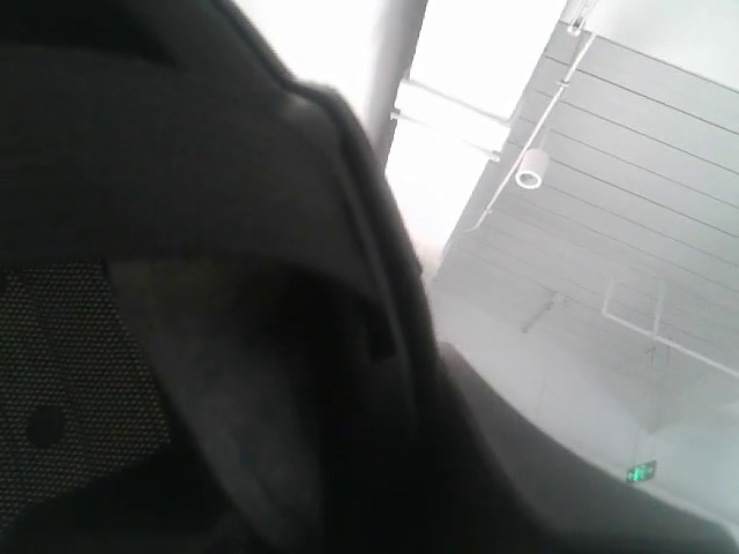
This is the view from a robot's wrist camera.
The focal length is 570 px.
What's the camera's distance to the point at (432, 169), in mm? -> 2848mm
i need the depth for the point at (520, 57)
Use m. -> 2.235m
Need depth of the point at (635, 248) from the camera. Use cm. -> 366.3cm
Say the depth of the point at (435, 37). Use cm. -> 229.3cm
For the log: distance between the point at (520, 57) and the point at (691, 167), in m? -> 1.468m
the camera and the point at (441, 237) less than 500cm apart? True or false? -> true
